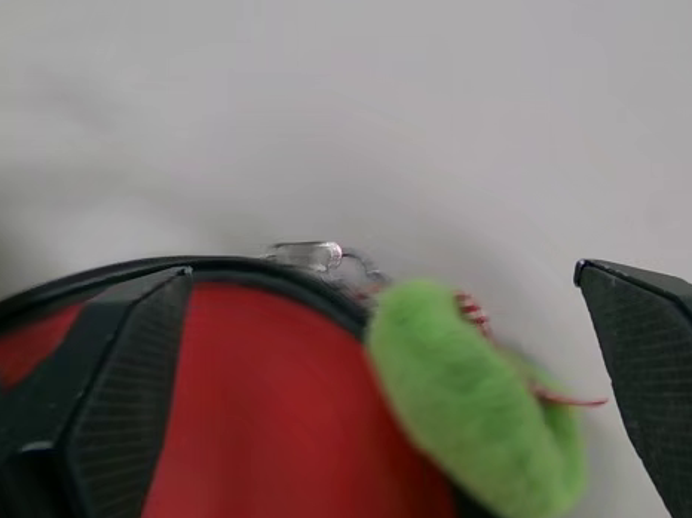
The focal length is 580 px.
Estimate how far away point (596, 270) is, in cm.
9.9
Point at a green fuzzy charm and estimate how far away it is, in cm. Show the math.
Location: (472, 398)
Opposite edges: (373, 316), (580, 495)
Apparent size = √((580 - 373)² + (495 - 316)²) = 274 px
Physical size ≈ 6.3 cm
Distance = focal length × physical size / apparent size = 580 × 6.3 / 274 = 13.3 cm
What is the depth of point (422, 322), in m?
0.140
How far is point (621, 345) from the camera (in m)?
0.090
